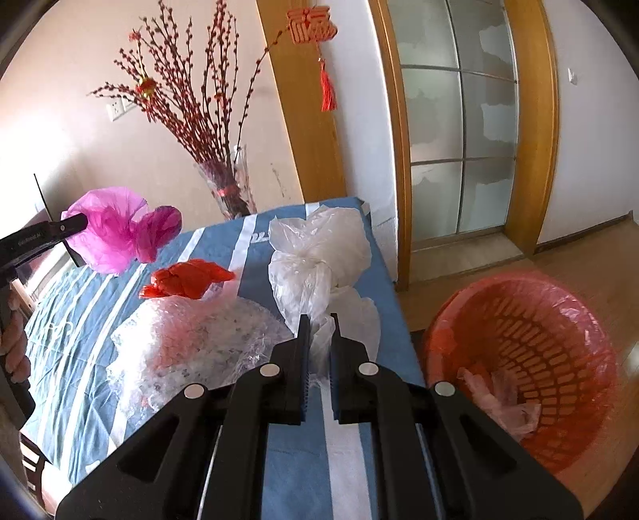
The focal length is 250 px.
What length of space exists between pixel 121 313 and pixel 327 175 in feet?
2.47

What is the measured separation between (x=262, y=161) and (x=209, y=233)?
43.6 cm

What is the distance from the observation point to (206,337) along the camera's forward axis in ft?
0.75

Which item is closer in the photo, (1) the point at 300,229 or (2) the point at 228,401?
(2) the point at 228,401

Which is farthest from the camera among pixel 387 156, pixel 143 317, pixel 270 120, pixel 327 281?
pixel 387 156

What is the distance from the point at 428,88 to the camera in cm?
88.5

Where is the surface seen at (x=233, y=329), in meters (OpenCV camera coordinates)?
(-0.090, 0.073, 0.240)

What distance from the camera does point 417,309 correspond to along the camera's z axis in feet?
3.72

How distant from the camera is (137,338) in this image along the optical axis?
20.0 cm

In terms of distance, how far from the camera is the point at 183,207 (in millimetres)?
887

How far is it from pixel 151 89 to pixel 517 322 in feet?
2.08

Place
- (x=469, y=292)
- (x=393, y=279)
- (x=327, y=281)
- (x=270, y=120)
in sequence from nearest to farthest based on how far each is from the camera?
1. (x=327, y=281)
2. (x=469, y=292)
3. (x=270, y=120)
4. (x=393, y=279)

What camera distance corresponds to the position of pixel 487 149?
1068 millimetres

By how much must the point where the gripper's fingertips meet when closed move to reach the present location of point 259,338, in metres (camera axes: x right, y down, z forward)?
(-0.057, 0.037, 0.092)

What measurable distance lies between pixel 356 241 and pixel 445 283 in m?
1.27

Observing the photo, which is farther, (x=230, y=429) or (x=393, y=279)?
(x=393, y=279)

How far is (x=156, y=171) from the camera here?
0.78 metres

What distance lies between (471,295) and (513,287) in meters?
0.08

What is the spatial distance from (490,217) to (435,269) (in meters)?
0.59

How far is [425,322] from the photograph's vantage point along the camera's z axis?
105.7cm

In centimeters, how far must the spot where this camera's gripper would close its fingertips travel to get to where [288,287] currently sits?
2.8

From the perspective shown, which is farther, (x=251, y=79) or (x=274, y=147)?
(x=274, y=147)

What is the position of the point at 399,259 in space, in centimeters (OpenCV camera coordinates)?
(37.5, -0.2, 110.6)

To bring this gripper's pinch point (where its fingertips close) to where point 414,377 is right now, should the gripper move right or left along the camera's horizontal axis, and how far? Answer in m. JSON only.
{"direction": "right", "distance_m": 0.085}

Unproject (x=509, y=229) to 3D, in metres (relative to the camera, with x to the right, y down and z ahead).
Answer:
(1.325, -0.213, 1.324)

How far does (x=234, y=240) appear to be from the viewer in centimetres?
44.5

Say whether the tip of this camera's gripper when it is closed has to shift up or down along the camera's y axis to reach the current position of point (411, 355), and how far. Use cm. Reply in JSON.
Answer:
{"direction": "down", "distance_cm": 5.5}
